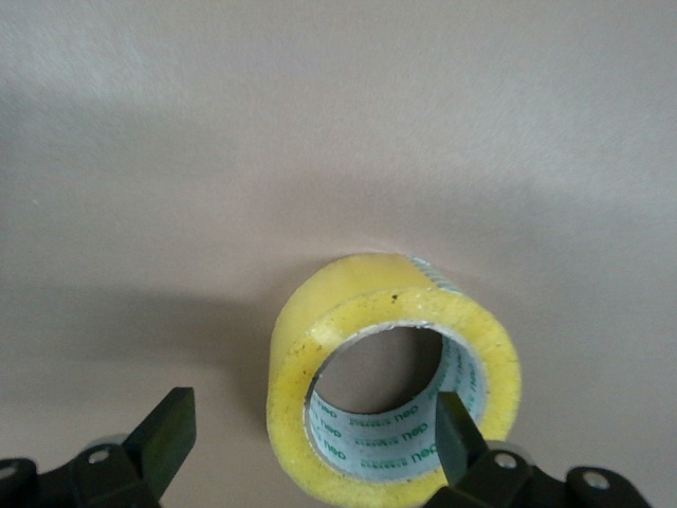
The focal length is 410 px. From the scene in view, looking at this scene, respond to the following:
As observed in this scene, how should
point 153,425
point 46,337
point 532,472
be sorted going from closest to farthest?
point 532,472, point 153,425, point 46,337

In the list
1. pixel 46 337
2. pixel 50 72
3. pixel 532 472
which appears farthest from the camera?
pixel 46 337

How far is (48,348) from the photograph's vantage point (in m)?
0.187

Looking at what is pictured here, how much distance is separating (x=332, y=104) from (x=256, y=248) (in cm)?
7.2

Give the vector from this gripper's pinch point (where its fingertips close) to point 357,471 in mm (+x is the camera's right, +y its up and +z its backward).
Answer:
(17, -28, -8)

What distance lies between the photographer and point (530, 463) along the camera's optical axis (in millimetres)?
105

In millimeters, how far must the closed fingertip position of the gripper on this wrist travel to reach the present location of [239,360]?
56

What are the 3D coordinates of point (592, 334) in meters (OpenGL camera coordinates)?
(0.140, -0.043, -0.227)

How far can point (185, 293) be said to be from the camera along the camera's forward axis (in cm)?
18.9

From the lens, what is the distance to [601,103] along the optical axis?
192mm

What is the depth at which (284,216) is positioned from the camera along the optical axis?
0.186 metres

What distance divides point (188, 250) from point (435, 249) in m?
0.116

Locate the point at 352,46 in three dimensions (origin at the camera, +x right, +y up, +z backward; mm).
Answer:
(5, 89, -171)

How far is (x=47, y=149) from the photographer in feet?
0.542

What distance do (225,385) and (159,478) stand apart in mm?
82

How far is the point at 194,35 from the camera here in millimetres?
162

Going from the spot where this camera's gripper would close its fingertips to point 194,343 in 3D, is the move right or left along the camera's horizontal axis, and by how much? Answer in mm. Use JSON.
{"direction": "left", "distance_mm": 61}

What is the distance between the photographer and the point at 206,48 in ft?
0.537

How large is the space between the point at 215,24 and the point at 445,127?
106 mm

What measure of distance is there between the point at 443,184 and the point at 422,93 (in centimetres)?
4.2

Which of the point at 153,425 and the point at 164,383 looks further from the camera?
the point at 164,383

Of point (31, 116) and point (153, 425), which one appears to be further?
point (31, 116)

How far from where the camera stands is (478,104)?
0.184m

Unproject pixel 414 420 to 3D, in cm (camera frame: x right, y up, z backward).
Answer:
(3.6, -8.1, -20.4)

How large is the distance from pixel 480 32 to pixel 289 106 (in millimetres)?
89

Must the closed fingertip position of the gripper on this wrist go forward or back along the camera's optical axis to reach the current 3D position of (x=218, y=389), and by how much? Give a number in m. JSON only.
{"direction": "forward", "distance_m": 0.040}

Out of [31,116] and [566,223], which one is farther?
[566,223]
